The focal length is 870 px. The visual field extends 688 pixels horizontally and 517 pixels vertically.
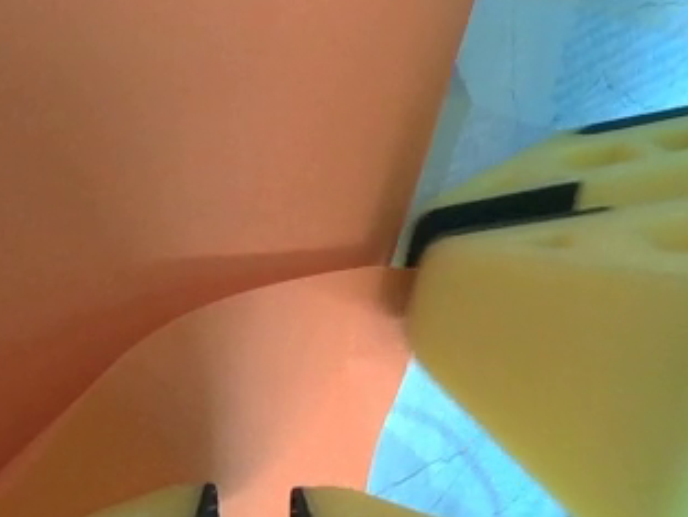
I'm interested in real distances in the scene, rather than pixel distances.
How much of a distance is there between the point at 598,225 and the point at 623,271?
0.049 ft

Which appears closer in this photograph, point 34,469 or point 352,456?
point 34,469

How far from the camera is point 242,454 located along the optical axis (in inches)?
4.14

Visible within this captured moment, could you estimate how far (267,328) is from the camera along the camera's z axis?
0.097 metres

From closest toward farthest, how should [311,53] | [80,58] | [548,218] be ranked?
[80,58], [311,53], [548,218]

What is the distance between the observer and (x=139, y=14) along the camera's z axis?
0.205ft

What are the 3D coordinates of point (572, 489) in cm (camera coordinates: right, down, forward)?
(2.2, 2.3, 9.0)

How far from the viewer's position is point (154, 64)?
0.066 metres

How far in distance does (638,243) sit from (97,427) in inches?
2.25

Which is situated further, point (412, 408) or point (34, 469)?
point (412, 408)

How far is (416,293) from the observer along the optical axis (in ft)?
0.343

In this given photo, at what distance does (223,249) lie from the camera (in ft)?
0.277

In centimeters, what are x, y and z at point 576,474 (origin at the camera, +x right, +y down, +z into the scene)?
(2.3, 2.1, 9.0)

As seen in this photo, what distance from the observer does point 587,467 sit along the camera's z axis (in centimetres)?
8.9

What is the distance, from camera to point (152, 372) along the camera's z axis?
82mm

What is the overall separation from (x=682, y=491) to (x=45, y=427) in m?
0.057

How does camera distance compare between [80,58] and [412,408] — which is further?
[412,408]

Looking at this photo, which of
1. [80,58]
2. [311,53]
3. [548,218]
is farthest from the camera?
[548,218]

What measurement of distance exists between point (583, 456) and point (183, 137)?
0.050 meters

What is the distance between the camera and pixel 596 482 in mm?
88

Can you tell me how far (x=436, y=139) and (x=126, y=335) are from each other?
5.6cm

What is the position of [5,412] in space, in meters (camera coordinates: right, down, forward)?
(-0.027, 0.012, 0.068)

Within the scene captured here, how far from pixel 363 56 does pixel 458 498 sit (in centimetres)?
13.7
